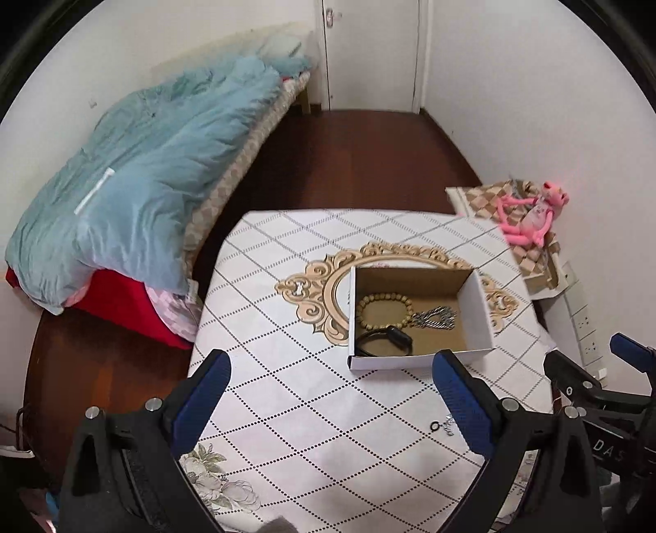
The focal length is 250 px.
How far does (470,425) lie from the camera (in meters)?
0.069

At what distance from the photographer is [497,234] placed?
439mm

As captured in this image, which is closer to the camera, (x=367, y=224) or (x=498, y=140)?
(x=367, y=224)

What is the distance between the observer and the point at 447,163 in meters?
1.397

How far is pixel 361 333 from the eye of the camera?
1.112 feet

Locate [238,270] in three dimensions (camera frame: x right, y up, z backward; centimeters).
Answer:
(-15.8, 1.4, -41.4)

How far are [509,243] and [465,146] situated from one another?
3.010 ft

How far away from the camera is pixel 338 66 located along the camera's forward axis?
1596 millimetres

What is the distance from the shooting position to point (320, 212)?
0.486 meters

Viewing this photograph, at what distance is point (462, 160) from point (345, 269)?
1439mm

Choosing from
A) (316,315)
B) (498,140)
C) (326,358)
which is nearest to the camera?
(326,358)

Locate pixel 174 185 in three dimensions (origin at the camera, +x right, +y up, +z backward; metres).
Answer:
(-0.310, 0.186, -0.408)

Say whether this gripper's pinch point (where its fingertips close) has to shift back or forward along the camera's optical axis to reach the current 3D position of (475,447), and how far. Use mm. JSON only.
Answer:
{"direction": "back", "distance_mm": 69}

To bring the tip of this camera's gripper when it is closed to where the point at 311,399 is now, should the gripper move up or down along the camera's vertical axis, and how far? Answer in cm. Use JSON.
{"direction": "down", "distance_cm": 12.0}

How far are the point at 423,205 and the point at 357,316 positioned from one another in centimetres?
100.4

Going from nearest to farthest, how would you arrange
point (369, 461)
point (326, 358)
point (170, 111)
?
point (369, 461) < point (326, 358) < point (170, 111)

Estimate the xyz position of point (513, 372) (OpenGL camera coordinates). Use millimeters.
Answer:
(277, -142, -286)

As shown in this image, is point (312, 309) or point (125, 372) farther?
point (125, 372)

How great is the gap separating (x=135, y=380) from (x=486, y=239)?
119.1cm

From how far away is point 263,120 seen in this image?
842 mm

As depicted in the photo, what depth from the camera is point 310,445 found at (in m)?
0.260

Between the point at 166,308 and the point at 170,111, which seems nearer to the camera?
the point at 166,308

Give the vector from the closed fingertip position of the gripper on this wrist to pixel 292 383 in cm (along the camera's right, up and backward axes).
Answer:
(-4.8, -10.3, -17.7)

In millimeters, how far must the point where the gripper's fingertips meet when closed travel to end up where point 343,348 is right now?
212

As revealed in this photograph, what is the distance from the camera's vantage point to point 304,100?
5.929ft

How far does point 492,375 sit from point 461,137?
62.15 inches

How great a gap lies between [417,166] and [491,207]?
2.354 ft
